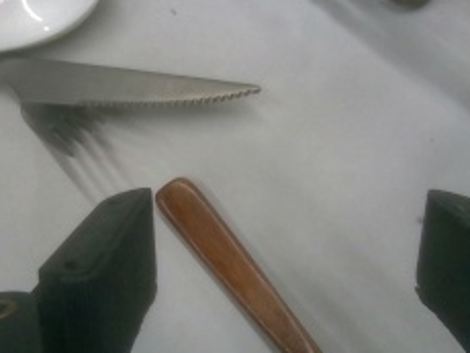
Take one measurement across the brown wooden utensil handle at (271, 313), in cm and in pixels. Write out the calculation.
Real span ≈ 1.1 cm
Edges: (259, 323), (285, 303)
Span in the image = √((285 − 259)² + (323 − 303)²) = 33 px
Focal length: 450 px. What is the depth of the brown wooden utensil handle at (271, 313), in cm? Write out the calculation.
Distance from the camera = focal length × real span / span in the image = 450 × 1.1 / 33 = 15.0 cm
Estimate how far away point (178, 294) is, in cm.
16.0
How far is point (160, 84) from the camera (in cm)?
17.4
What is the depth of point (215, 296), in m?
0.16
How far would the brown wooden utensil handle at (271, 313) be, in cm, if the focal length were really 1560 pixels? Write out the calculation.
Distance from the camera = focal length × real span / span in the image = 1560 × 1.1 / 33 = 52.0 cm
